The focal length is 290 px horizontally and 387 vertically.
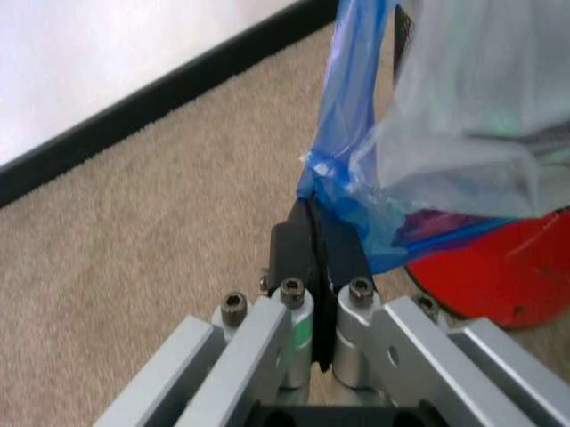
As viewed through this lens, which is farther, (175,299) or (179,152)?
(179,152)

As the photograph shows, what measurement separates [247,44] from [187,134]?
0.507ft

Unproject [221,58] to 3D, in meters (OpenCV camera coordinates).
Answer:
(-0.104, -0.202, 0.488)

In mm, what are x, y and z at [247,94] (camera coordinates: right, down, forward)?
(-60, -155, 489)

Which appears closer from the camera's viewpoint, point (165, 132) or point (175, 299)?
point (175, 299)

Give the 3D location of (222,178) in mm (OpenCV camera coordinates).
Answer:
(-89, -42, 425)

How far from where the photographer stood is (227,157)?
0.44m

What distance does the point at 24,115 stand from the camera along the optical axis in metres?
0.43

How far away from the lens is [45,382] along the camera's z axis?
348mm

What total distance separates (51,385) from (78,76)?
1.052 feet

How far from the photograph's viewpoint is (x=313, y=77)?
0.48m

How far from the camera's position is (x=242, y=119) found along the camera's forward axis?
1.534 ft

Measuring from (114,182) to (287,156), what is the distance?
0.28 meters

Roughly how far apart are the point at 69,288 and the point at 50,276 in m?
0.04

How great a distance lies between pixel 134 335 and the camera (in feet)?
1.15

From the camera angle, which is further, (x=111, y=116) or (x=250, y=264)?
(x=111, y=116)

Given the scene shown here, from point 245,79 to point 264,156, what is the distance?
0.469 ft

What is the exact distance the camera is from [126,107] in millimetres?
473

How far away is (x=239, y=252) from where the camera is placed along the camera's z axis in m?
0.37

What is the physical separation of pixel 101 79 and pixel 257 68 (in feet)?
0.81

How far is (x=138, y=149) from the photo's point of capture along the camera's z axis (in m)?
0.49
